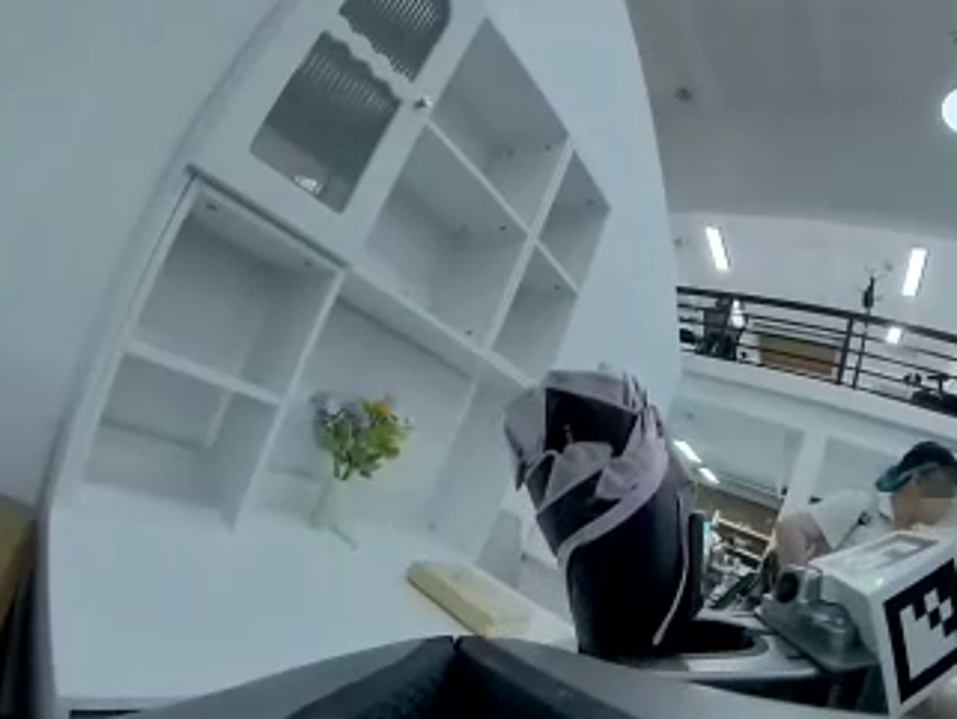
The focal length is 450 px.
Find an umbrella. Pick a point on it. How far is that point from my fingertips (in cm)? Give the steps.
Where the fingertips would meet: at (485, 630), depth: about 11.0 cm
Umbrella: at (615, 514), depth: about 19.5 cm
Forward = object depth - fingertip depth = 19.5 - 11.0 = 8.5 cm
Right of the fingertips: about 6.5 cm
Down from the fingertips: about -1.2 cm
Total distance = sqrt(forward^2 + right^2 + down^2) = sqrt(8.5^2 + 6.5^2 + (-1.2)^2) = 10.8 cm
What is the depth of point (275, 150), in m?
0.609
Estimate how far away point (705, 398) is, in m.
4.841
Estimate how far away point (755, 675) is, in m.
0.165
